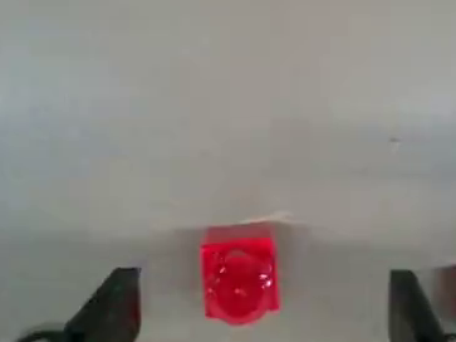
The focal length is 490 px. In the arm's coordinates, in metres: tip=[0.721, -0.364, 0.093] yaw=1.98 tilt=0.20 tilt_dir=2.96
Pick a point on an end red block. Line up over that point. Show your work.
End red block: pixel (241, 279)
Going straight down, the gripper lands at: (261, 249)
Gap right in the picture ≈ -0.009 m
Gap up in the picture ≈ -0.010 m
Picture right, in the arm's axes = (cos(yaw), sin(yaw)) = (cos(1.98), sin(1.98)) = (-0.398, 0.917)
Picture up, in the arm's axes = (-sin(yaw), cos(yaw)) = (-0.917, -0.398)
Move = gap right * picture right + gap up * picture up = -0.009 * (-0.398, 0.917) + (-0.010) * (-0.917, -0.398) = (0.013, -0.004) m
New position = tip + move = (0.721, -0.364) + (0.013, -0.004) = (0.734, -0.368) m
Distance to move = sqrt(0.013^2 + (-0.004)^2) = 0.014 m
Already lined up (within 0.02 m)? 0.014 < 0.02, so yes
